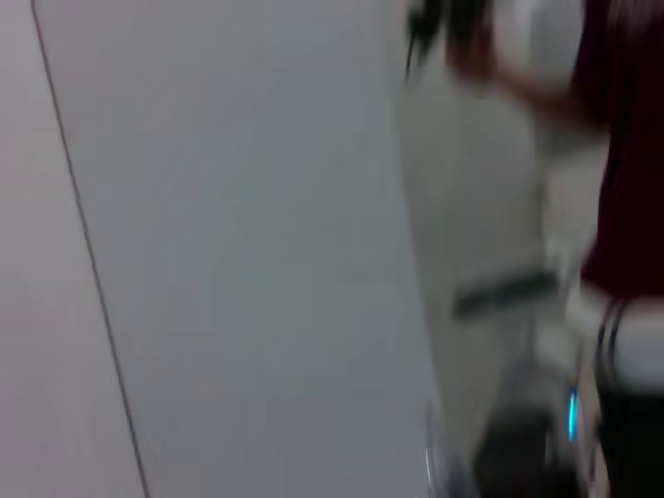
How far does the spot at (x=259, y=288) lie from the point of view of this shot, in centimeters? The camera is 79 centimeters from the spot at (x=259, y=288).
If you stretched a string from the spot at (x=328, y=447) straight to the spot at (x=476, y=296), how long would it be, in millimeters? I get 1193 millimeters.
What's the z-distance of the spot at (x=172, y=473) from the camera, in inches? 32 inches or so.
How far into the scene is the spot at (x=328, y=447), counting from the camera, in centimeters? Close to 81 centimeters.
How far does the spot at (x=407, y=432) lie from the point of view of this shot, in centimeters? 81 centimeters.
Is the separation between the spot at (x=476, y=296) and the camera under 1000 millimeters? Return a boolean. false
